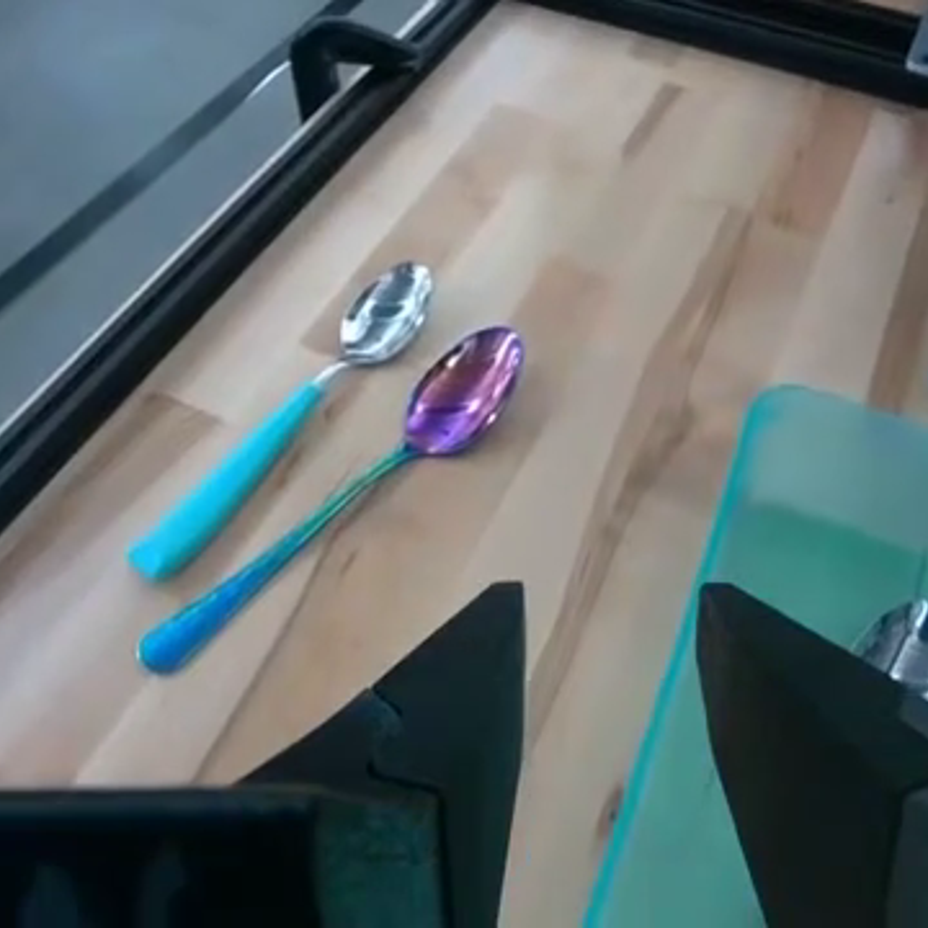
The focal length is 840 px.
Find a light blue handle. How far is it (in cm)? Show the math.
Position in the image: (184, 532)
Opposite edges: (141, 574), (322, 398)
Size in the image = √((322 − 141)² + (574 − 398)²) = 252 px
True size ≈ 10.9 cm
Distance = focal length × true size ÷ size in the image = 840 × 10.9 ÷ 252 = 36.3 cm
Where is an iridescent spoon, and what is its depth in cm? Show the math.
Position in the image: (465, 387)
Opposite edges: (168, 672), (521, 340)
Size in the image = √((521 − 168)² + (672 − 340)²) = 485 px
True size ≈ 19.9 cm
Distance = focal length × true size ÷ size in the image = 840 × 19.9 ÷ 485 = 34.5 cm
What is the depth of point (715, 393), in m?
0.399
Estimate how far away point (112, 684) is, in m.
0.316
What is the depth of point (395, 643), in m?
0.328
